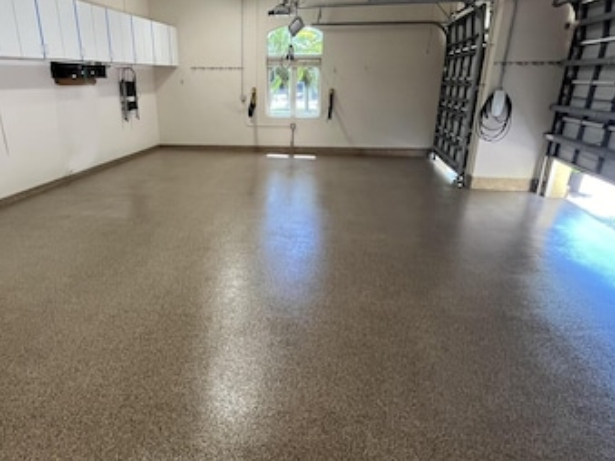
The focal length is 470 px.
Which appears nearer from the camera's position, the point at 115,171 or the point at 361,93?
the point at 115,171

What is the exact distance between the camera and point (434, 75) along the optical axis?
30.8 feet

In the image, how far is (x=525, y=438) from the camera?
2.02 metres

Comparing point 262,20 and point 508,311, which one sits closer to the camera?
point 508,311

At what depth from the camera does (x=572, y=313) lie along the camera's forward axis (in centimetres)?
325

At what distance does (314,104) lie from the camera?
384 inches

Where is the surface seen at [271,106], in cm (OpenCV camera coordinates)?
(-79, -242, 984)

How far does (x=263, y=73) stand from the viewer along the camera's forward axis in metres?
9.66

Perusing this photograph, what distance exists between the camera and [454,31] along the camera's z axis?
8422mm

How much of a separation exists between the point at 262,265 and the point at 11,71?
4.18 meters

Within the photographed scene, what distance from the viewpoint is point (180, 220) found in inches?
198

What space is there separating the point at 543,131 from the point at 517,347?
456 cm

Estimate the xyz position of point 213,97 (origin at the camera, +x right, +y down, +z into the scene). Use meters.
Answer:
(-1.97, -2.63, 9.82)

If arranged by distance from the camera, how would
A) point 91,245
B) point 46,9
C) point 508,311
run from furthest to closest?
point 46,9, point 91,245, point 508,311

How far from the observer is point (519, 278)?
12.5 feet

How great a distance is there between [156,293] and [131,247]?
1.09 meters

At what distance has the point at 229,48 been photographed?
958 cm

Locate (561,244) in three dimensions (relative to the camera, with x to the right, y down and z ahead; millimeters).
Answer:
(2327, 170, 4674)

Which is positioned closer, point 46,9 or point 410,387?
point 410,387

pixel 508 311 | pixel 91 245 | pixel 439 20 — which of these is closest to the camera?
pixel 508 311

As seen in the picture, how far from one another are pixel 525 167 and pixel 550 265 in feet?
9.72

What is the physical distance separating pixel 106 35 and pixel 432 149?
19.6 feet

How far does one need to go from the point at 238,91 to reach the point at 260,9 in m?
1.48
